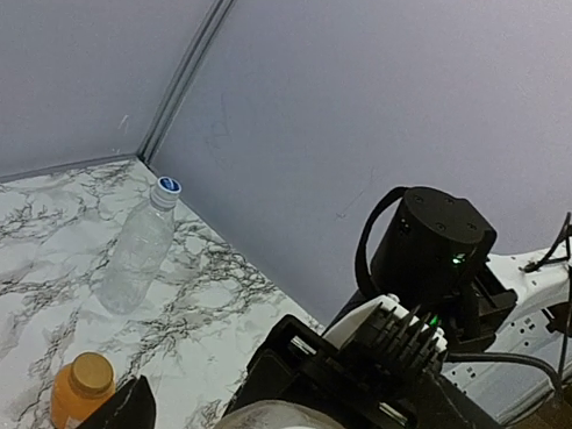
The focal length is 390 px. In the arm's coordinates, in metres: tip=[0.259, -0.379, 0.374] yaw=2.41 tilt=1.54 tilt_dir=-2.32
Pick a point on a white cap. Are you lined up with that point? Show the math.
White cap: at (165, 194)
Spot straight below the gripper: below the picture
Offset right in the picture ~ -0.060 m
Offset up in the picture ~ 0.323 m
Picture right, in the arm's axes = (cos(yaw), sin(yaw)) = (cos(2.41), sin(2.41)) = (-0.744, 0.668)
Picture up, in the arm's axes = (-sin(yaw), cos(yaw)) = (-0.668, -0.744)
Move = offset right * picture right + offset up * picture up = -0.060 * (-0.744, 0.668) + 0.323 * (-0.668, -0.744) = (-0.171, -0.280) m
New position = tip + move = (0.259, -0.379) + (-0.171, -0.280) = (0.088, -0.659) m
Length of the move = sqrt((-0.171)**2 + (-0.280)**2) = 0.328 m
Lined up (within 0.02 m)? 0.328 >= 0.02, so no
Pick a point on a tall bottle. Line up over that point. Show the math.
Tall bottle: at (144, 241)
Spot straight below the gripper: below the picture
Offset right in the picture ~ -0.058 m
Offset up in the picture ~ 0.312 m
Picture right, in the arm's axes = (cos(yaw), sin(yaw)) = (cos(2.41), sin(2.41)) = (-0.744, 0.668)
Picture up, in the arm's axes = (-sin(yaw), cos(yaw)) = (-0.668, -0.744)
Move = offset right * picture right + offset up * picture up = -0.058 * (-0.744, 0.668) + 0.312 * (-0.668, -0.744) = (-0.165, -0.271) m
New position = tip + move = (0.259, -0.379) + (-0.165, -0.271) = (0.094, -0.650) m
Length of the move = sqrt((-0.165)**2 + (-0.271)**2) = 0.317 m
Lined up to begin with (within 0.02 m)? 0.317 >= 0.02, so no
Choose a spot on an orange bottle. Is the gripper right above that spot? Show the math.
Orange bottle: at (85, 381)
Spot straight below the gripper: below the picture
Offset right in the picture ~ -0.051 m
Offset up in the picture ~ 0.123 m
Picture right, in the arm's axes = (cos(yaw), sin(yaw)) = (cos(2.41), sin(2.41)) = (-0.744, 0.668)
Picture up, in the arm's axes = (-sin(yaw), cos(yaw)) = (-0.668, -0.744)
Move = offset right * picture right + offset up * picture up = -0.051 * (-0.744, 0.668) + 0.123 * (-0.668, -0.744) = (-0.044, -0.126) m
New position = tip + move = (0.259, -0.379) + (-0.044, -0.126) = (0.215, -0.505) m
Length of the move = sqrt((-0.044)**2 + (-0.126)**2) = 0.133 m
Lined up (within 0.02 m)? 0.133 >= 0.02, so no
